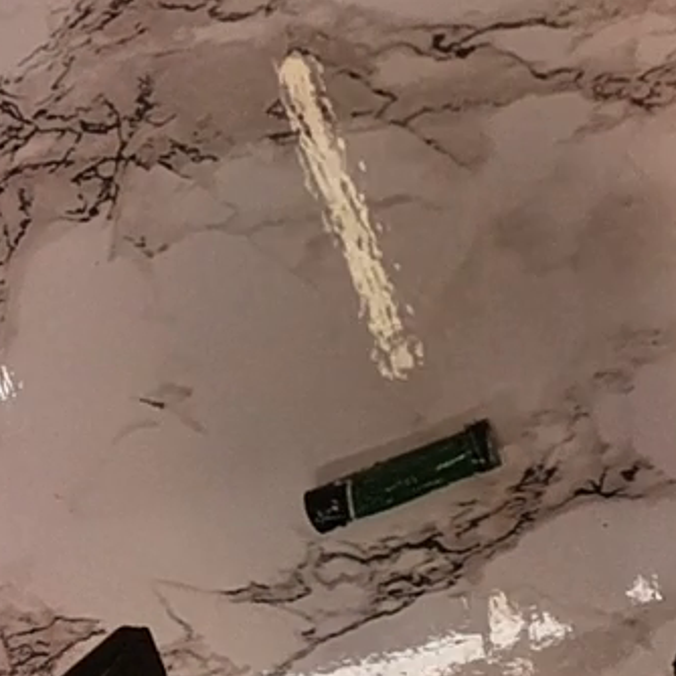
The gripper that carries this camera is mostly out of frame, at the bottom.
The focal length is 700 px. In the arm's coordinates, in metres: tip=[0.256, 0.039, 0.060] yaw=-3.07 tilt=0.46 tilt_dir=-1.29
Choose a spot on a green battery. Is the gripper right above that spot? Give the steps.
Green battery: pixel (460, 456)
Going straight down, the gripper lands at: (442, 539)
Offset right in the image ≈ 0.003 m
Offset up in the image ≈ 0.021 m
Image right, in the arm's axes = (cos(yaw), sin(yaw)) = (cos(-3.07), sin(-3.07)) = (-0.997, -0.072)
Image up, in the arm's axes = (-sin(yaw), cos(yaw)) = (0.072, -0.997)
Move = offset right · image right + offset up · image up = 0.003 · (-0.997, -0.072) + 0.021 · (0.072, -0.997) = (-0.001, -0.021) m
Target = tip + move = (0.256, 0.039) + (-0.001, -0.021) = (0.255, 0.018) m
Length of the move = √((-0.001)² + (-0.021)²) = 0.021 m
Lined up (within 0.02 m)? 0.021 ≥ 0.02, so no
